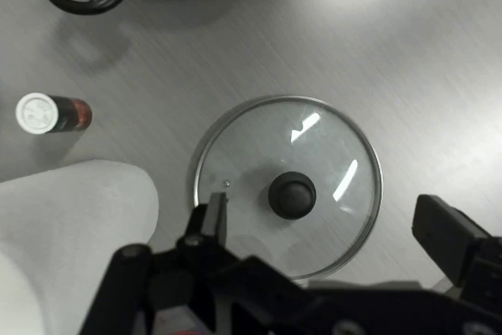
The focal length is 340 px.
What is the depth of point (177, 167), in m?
0.451
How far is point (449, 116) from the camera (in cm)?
45.4
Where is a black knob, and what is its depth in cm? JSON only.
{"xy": [292, 191], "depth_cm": 40.1}
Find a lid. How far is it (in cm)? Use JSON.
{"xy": [290, 160], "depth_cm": 45.3}
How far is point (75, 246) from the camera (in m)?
0.223
